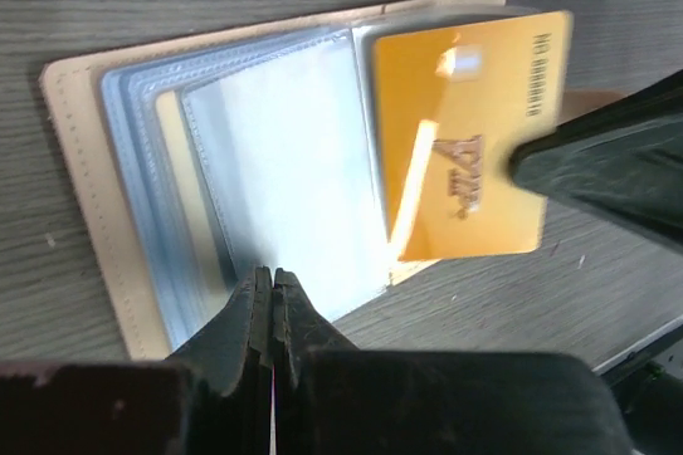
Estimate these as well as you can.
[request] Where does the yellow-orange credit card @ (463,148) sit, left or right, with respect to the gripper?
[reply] Right!
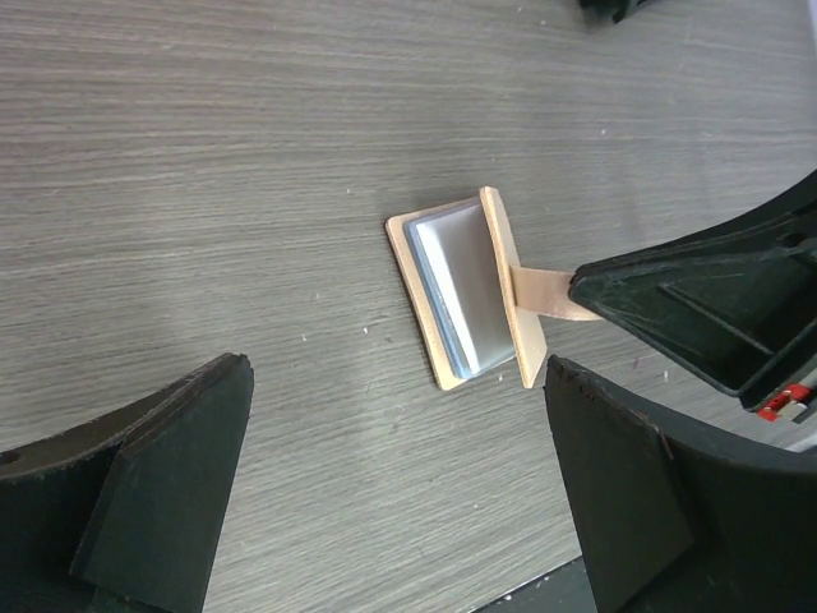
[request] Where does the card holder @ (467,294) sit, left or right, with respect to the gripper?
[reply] Right!
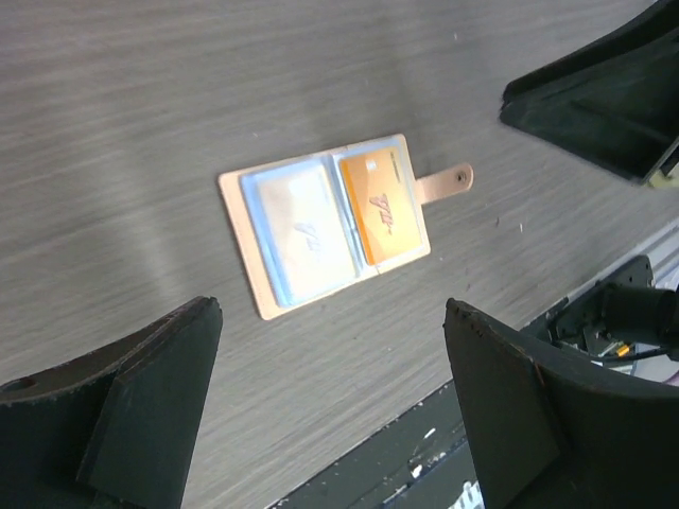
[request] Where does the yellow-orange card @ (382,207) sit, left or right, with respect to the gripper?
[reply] Right!
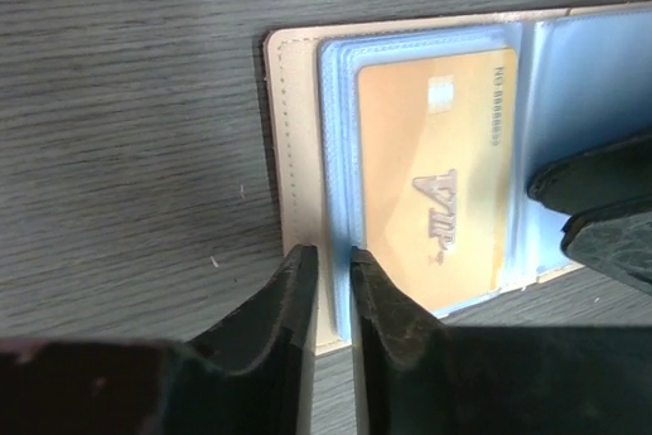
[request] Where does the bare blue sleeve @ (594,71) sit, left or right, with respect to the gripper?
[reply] Right!
